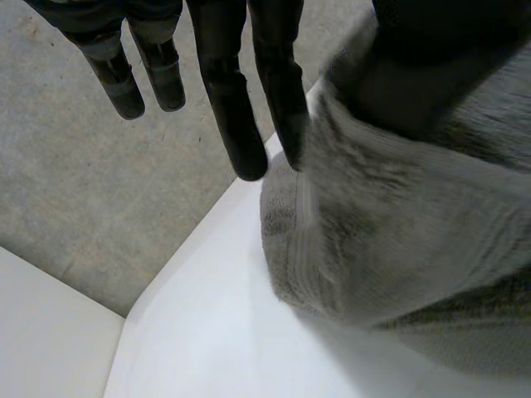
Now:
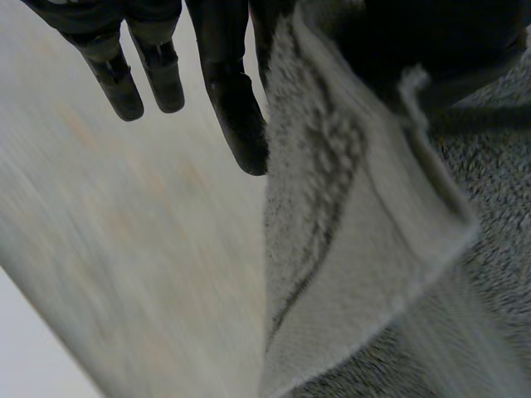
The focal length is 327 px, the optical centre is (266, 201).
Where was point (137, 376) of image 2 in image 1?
[43, 235]
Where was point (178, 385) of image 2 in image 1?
[85, 235]
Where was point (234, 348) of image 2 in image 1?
[128, 195]
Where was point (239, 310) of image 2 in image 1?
[123, 160]
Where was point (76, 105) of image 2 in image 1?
out of view
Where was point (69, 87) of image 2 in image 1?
out of view
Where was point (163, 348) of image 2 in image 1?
[60, 207]
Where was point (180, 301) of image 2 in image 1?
[63, 161]
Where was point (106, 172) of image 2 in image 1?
out of view
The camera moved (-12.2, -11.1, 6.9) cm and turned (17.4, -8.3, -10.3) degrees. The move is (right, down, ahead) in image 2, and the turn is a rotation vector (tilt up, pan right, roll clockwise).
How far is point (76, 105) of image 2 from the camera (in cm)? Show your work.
Same point in image 1: out of view, so can't triangulate
Estimated depth ~ 53.9 cm
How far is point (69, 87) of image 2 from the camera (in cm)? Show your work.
Same point in image 1: out of view, so can't triangulate
Estimated depth ~ 54.0 cm
